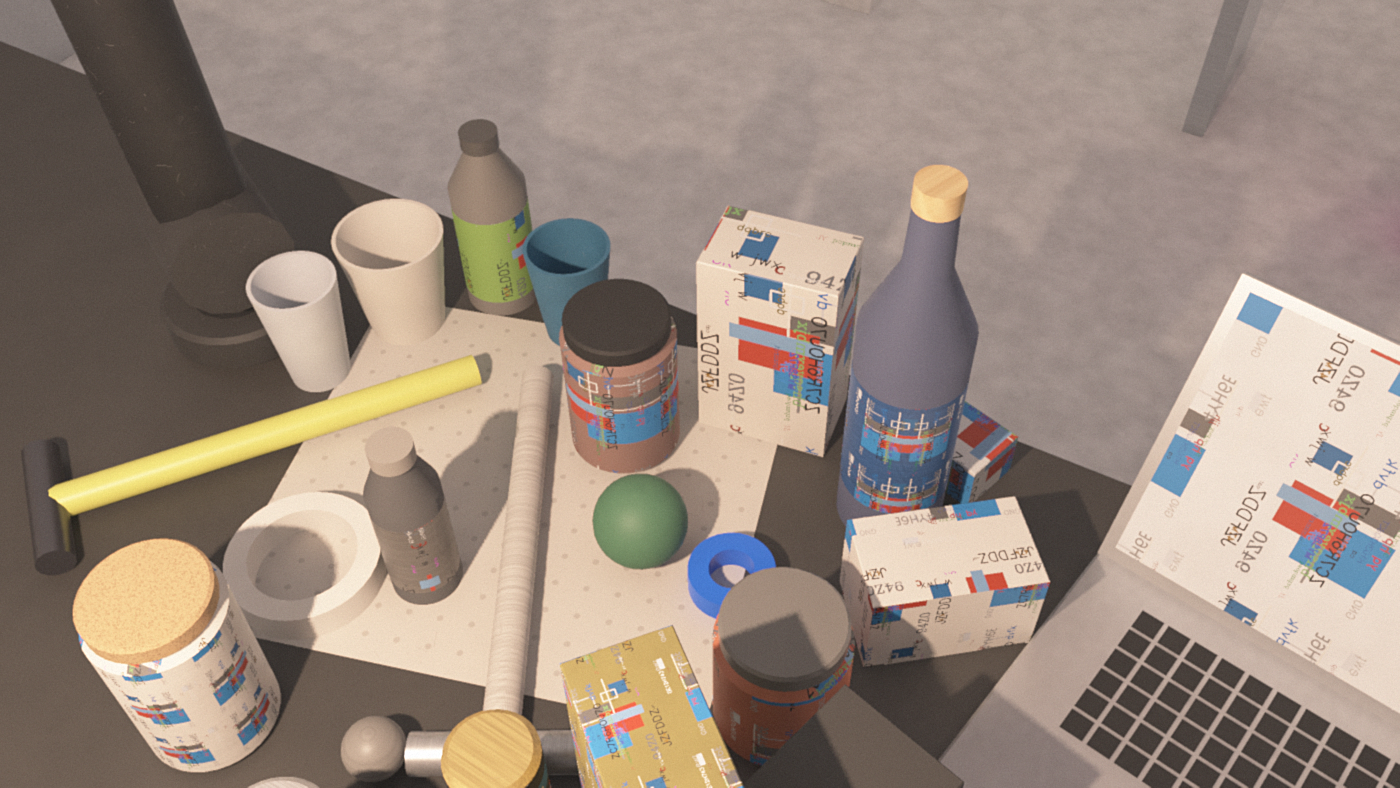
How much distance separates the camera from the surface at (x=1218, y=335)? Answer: 83.0 cm
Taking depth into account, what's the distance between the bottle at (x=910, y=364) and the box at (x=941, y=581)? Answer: 14.2 cm
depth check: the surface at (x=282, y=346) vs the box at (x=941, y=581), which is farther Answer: the surface at (x=282, y=346)
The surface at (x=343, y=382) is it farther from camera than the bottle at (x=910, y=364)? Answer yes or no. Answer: yes
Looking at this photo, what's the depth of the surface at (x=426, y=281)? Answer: 101.8 cm
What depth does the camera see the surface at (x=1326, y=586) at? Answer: 82.3 cm
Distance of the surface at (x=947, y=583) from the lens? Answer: 81.8 cm
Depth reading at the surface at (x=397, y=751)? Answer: 79.6 cm
